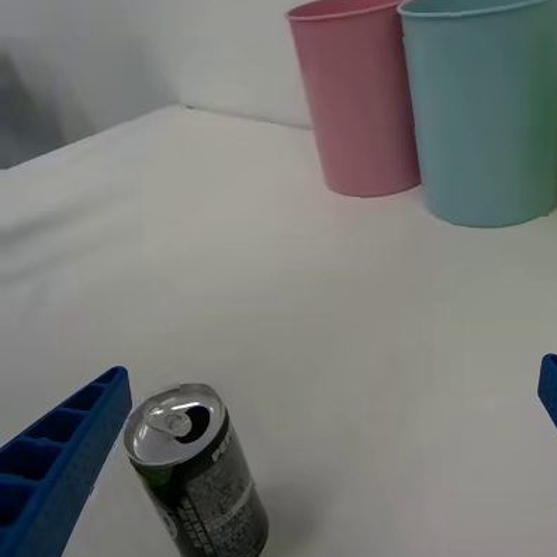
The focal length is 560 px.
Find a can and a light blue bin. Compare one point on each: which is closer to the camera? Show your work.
Can: at (189, 456), depth ≈ 26.0 cm
Light blue bin: at (485, 86), depth ≈ 50.4 cm
Comparison: 26.0 < 50.4
Closer to the camera: can
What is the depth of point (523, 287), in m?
0.48
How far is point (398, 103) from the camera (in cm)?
62.7
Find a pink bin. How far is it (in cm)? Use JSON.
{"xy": [352, 65], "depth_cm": 60.3}
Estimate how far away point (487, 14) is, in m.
0.47
